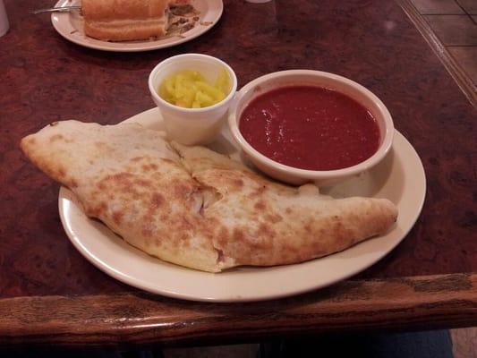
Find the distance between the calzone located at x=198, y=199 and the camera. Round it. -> around 59 cm
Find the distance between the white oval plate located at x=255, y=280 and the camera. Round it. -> around 55 cm
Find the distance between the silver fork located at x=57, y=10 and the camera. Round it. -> around 87 cm
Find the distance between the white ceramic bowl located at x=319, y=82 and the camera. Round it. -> around 68 cm
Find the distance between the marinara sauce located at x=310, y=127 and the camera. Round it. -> around 64 cm
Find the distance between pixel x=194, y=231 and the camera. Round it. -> around 56 cm
